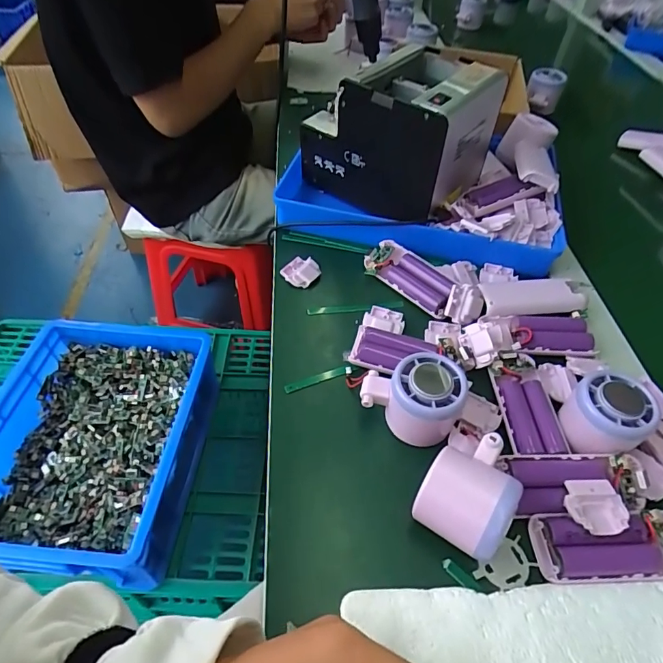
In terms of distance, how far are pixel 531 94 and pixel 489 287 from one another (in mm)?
466

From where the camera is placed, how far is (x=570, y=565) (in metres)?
0.294

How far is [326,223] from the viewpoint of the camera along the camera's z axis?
49.5 cm

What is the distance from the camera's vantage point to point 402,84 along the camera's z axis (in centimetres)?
47.3

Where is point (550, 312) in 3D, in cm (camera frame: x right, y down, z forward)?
(21.1, -1.8, 43.9)

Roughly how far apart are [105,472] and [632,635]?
58.3 centimetres

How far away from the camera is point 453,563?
30.5 cm

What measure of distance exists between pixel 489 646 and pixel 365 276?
0.322 meters

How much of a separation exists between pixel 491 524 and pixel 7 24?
2700 millimetres

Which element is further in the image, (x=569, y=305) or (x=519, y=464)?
(x=569, y=305)

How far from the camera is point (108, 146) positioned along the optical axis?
73.6 centimetres

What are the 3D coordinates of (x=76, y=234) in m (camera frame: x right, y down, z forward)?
(-0.867, -0.328, 1.547)

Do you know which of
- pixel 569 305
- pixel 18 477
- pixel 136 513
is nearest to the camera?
pixel 569 305

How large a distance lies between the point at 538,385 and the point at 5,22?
8.667ft

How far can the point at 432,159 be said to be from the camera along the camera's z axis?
0.435 meters

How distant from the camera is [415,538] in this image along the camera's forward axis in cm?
32.6

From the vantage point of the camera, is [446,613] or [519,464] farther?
[519,464]

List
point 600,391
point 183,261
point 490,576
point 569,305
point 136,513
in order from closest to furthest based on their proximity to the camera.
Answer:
1. point 490,576
2. point 600,391
3. point 569,305
4. point 136,513
5. point 183,261

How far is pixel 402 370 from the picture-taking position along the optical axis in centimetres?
34.5

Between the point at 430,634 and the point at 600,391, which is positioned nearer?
the point at 430,634

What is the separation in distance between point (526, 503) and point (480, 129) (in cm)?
36.4

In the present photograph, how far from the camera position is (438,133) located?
41.5 cm

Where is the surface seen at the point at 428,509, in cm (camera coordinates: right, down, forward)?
(6.2, 11.4, 29.3)
